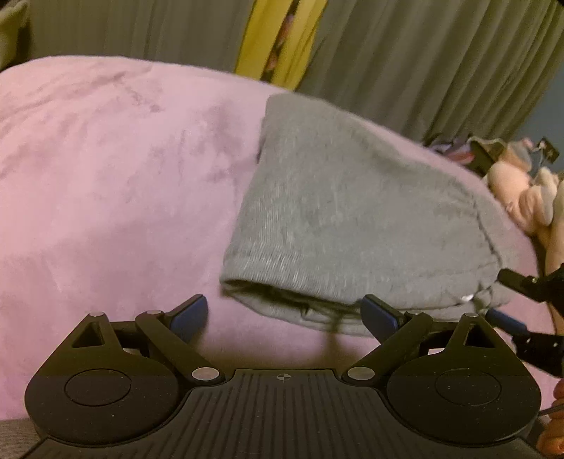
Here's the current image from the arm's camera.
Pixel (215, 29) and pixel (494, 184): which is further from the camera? Pixel (215, 29).
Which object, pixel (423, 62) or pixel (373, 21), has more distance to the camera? Pixel (423, 62).
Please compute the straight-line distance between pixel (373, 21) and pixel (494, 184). 825 mm.
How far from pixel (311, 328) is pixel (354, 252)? 65 mm.
